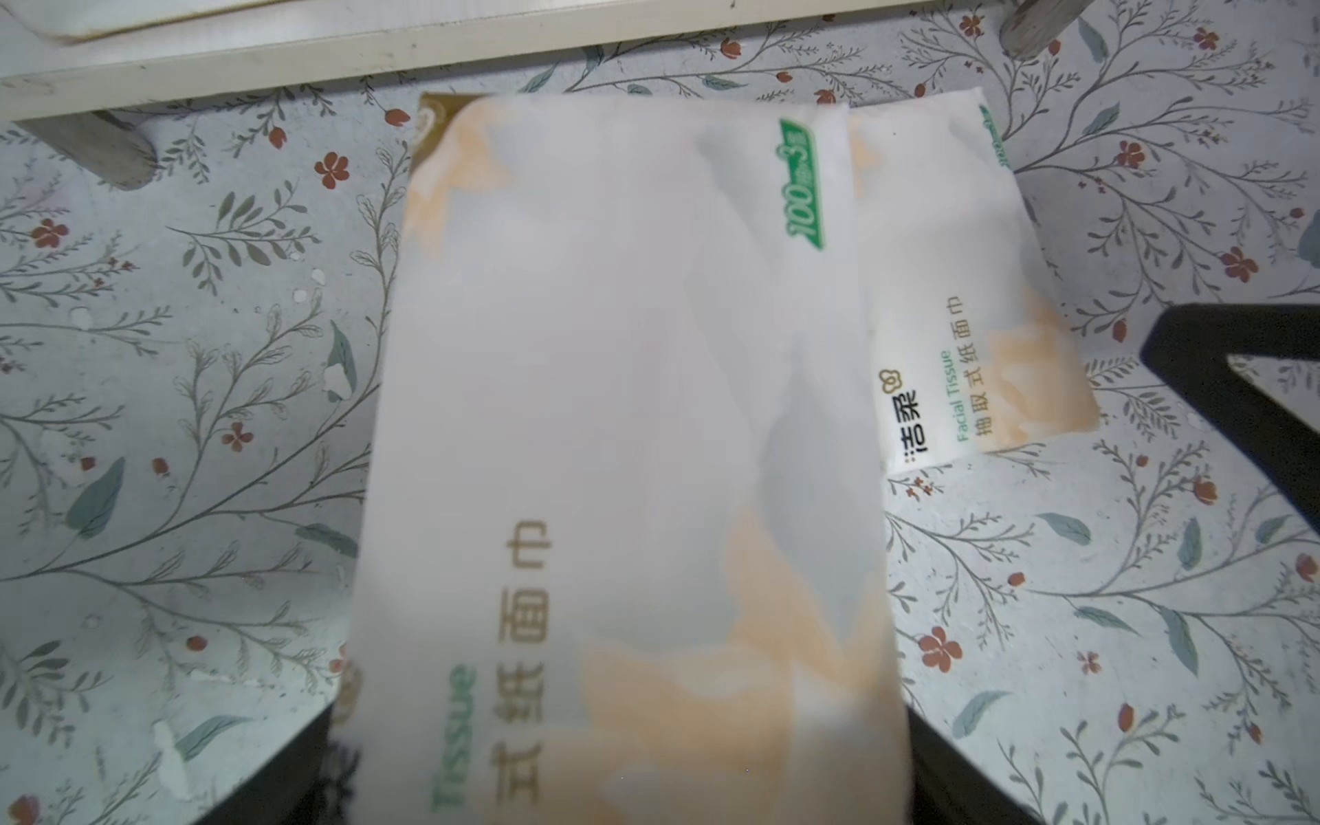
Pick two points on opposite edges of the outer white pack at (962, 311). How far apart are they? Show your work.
Physical size: about 12.6 cm
Edge pixels: (914, 100), (994, 450)
Size in pixels = sqrt((994 - 914)^2 + (450 - 100)^2) = 359 px
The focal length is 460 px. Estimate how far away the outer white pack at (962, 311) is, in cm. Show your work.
Depth = focal length * physical size / size in pixels = 460 * 12.6 / 359 = 16.1 cm
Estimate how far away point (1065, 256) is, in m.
0.23
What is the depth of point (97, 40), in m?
0.15
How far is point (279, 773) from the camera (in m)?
0.06
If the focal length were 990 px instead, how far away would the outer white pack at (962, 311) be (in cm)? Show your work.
Depth = focal length * physical size / size in pixels = 990 * 12.6 / 359 = 34.7 cm
